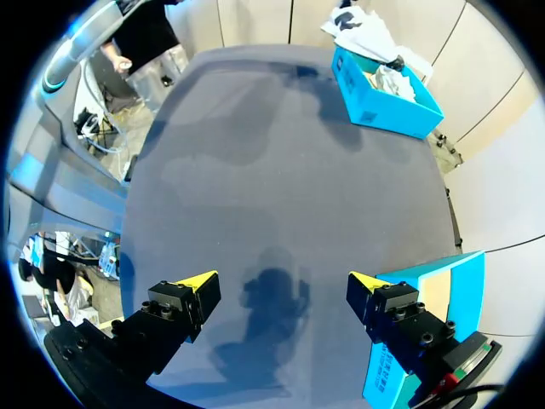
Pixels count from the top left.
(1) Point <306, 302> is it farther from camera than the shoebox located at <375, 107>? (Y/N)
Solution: N
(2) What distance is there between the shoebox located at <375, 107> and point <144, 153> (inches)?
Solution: 26.4 in
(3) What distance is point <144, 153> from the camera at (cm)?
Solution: I'd estimate 40.1 cm.
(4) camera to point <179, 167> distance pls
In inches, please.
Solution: Estimated at 15.4 in.
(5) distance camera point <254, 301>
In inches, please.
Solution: I'd say 12.6 in.
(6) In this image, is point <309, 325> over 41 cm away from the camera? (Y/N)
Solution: N
